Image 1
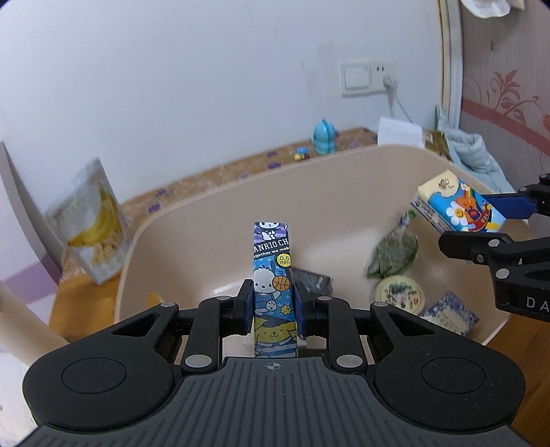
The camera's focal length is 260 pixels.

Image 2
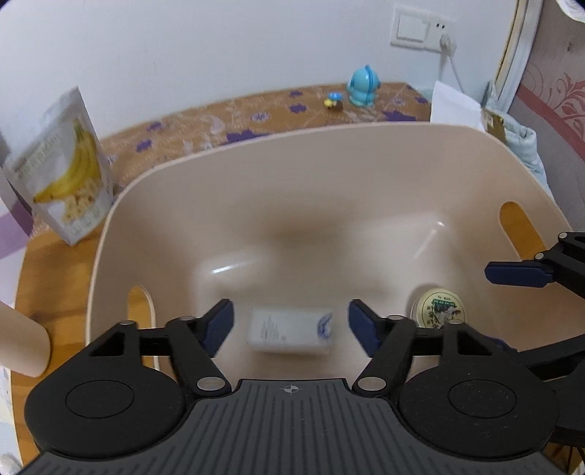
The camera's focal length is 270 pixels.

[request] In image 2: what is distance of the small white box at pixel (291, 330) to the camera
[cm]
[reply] 19.6 cm
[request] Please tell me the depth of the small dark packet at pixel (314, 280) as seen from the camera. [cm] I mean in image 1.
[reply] 24.8 cm
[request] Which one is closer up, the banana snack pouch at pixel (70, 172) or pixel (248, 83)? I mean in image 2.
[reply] The banana snack pouch at pixel (70, 172)
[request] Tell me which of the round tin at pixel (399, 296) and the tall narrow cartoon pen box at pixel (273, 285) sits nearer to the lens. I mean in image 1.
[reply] The tall narrow cartoon pen box
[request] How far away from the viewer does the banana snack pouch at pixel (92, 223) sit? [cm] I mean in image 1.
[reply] 29.5 cm
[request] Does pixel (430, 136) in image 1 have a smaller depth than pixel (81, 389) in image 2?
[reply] No
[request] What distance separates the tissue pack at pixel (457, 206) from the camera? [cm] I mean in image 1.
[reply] 13.8 cm
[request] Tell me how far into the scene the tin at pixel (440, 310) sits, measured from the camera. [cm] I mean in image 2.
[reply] 19.2 cm
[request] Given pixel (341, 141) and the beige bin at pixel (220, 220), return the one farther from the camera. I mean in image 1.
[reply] Pixel (341, 141)
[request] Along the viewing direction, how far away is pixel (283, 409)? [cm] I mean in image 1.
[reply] 4.5 cm
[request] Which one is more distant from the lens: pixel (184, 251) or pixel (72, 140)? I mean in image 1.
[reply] Pixel (72, 140)
